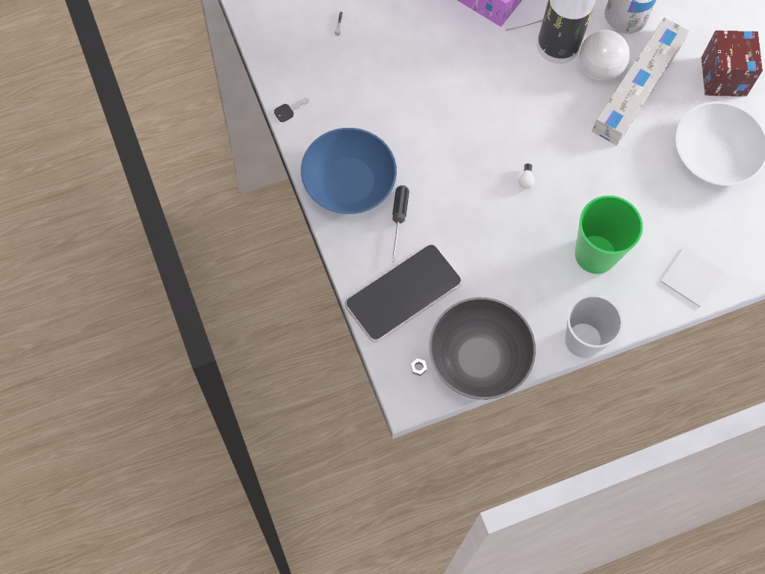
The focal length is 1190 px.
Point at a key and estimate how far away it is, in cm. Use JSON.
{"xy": [288, 110], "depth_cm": 172.9}
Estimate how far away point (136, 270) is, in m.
2.60
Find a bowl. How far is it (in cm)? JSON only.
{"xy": [482, 348], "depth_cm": 160.8}
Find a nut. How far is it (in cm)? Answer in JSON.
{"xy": [420, 362], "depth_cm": 159.6}
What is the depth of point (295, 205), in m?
2.67
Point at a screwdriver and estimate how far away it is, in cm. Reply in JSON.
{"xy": [400, 210], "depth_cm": 166.1}
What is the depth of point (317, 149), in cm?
168.2
